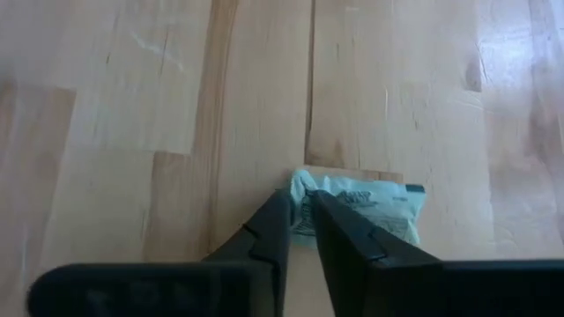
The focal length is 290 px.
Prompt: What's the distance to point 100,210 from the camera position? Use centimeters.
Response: ~9.6cm

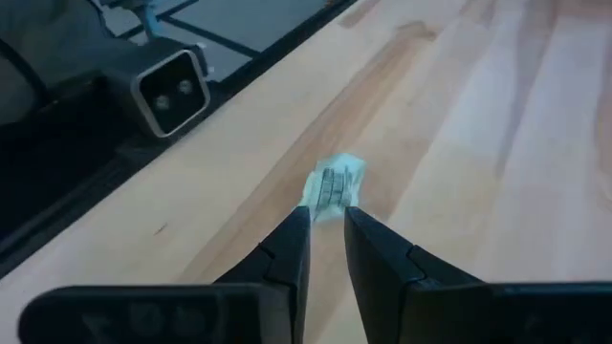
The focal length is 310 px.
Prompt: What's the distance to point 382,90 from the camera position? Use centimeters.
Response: ~24.1cm

